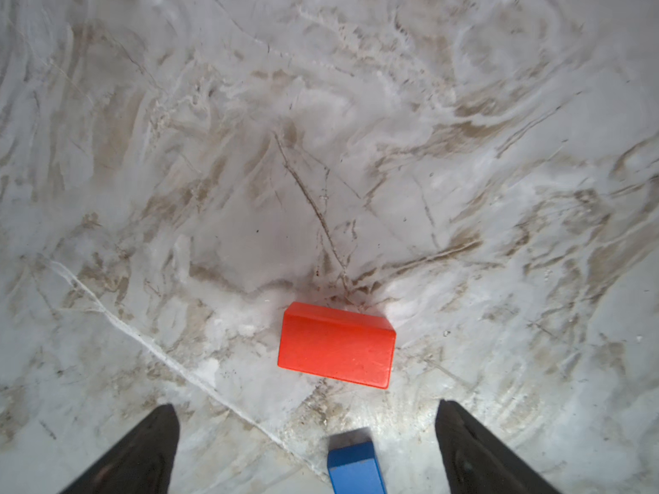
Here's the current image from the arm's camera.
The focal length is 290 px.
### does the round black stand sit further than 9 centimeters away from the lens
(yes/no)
No round black stand in view, so I can't say.

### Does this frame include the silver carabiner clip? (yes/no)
No

### Next, the distance between the dark blue cube at pixel (355, 470) and point (362, 349).
7.4 centimeters

### Point to the red brick, then give the depth in cm.
(336, 345), 15.3 centimeters

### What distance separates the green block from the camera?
I'd need a view that shows the green block, and this one doesn't.

### depth of point (385, 152)
18.0 centimeters

